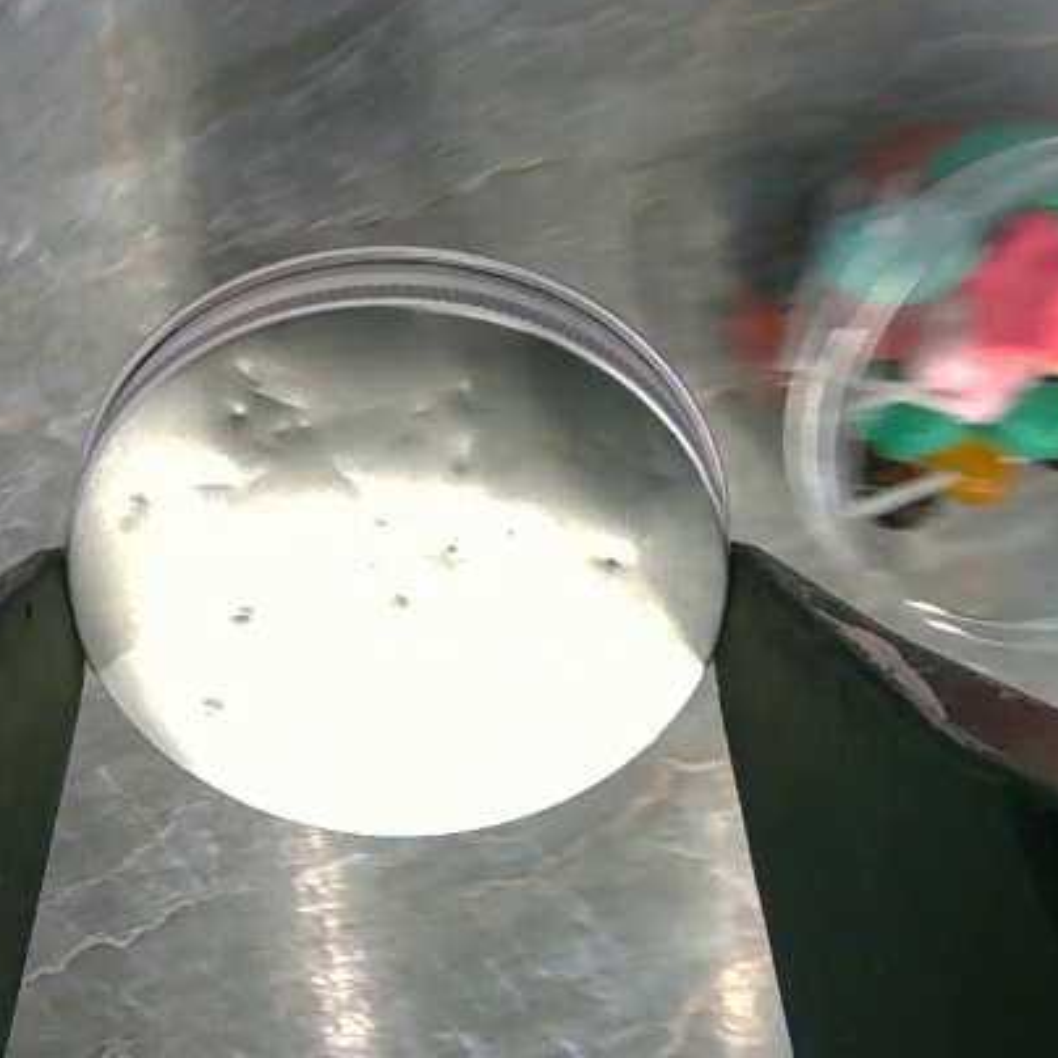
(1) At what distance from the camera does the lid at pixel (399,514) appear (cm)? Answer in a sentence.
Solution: The lid at pixel (399,514) has a depth from the camera of 13.1 cm.
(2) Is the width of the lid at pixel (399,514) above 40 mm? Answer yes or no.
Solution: yes
